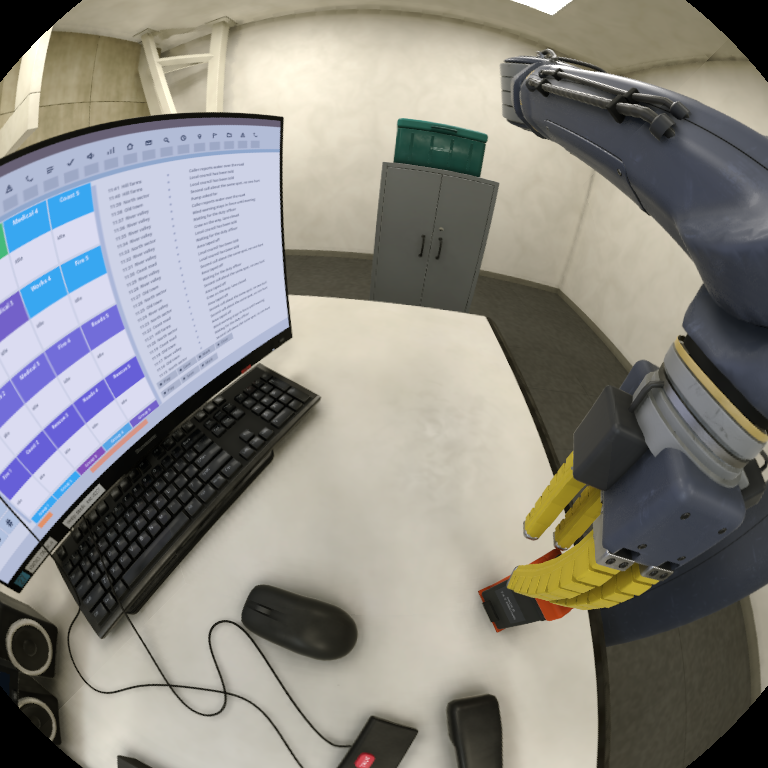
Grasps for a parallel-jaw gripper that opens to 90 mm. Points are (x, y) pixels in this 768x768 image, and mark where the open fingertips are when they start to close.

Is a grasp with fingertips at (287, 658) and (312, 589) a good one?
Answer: Yes

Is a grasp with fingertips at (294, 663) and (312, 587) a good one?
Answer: Yes

